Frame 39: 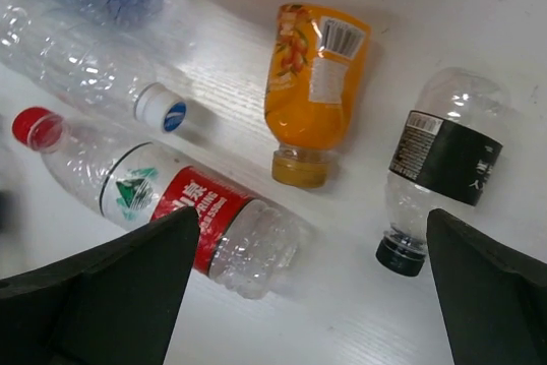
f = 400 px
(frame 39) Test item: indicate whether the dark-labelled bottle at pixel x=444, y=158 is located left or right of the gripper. right
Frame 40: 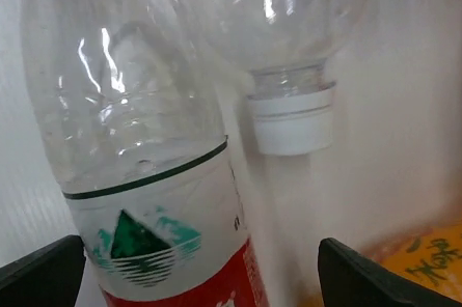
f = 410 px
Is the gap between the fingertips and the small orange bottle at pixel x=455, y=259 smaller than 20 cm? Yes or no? yes
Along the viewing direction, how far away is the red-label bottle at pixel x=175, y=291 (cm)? about 13.3 cm
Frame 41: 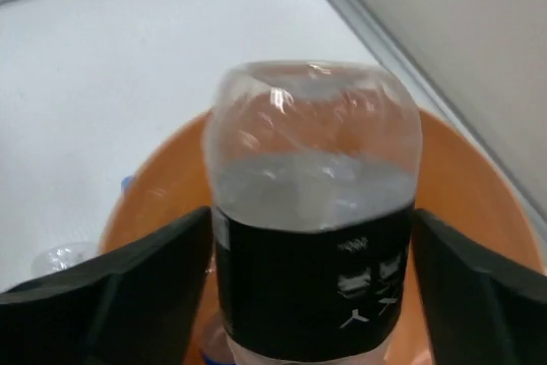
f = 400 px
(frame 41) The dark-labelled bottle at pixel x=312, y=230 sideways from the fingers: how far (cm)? 0.2 cm right
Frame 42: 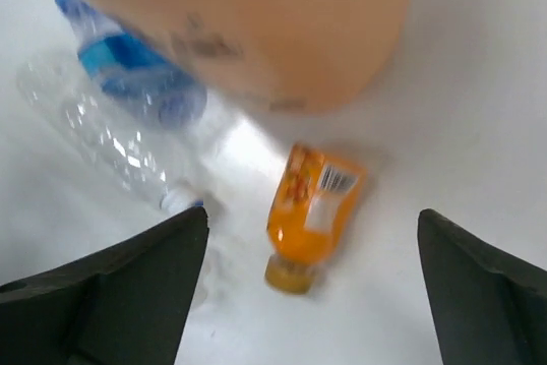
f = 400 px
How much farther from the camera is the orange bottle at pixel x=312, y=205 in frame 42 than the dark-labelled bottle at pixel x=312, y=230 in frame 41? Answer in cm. 17.6 cm
